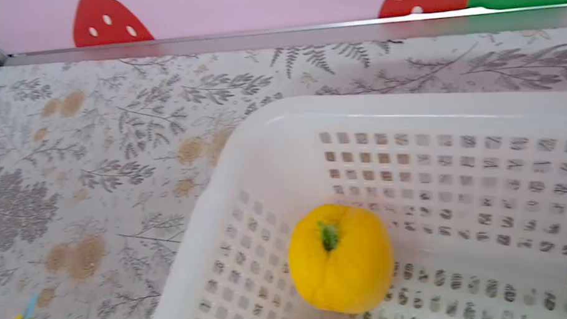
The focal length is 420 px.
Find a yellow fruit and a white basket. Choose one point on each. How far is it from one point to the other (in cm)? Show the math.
Yellow fruit: at (341, 250), depth ≈ 23.8 cm
White basket: at (511, 188), depth ≈ 21.6 cm
Offset in the image plane ≈ 8.9 cm
Depth offset = 23.8 - 21.6 = 2.2 cm
Straight-line distance = √(offset in the image plane² + depth offset²) = √(8.9² + 2.2²) = 9.2 cm
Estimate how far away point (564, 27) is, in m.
0.31
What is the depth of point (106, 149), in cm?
47.0
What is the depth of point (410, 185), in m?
0.24
